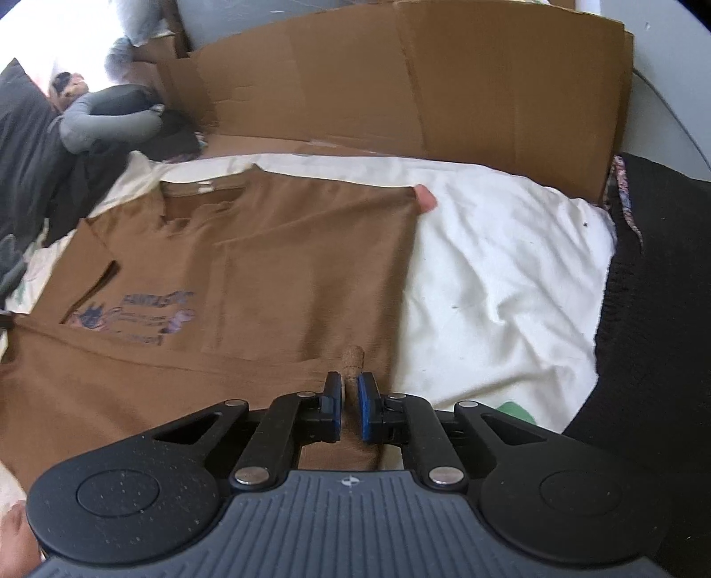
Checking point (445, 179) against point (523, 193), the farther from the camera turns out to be point (445, 179).
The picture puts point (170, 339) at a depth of 0.262 m.
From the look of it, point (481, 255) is 0.266 m from the camera.
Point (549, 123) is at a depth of 0.260 m.
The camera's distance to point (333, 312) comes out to 0.248 m.
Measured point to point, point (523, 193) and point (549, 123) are 0.087 m apart.
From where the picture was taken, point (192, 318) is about 0.272 m away.
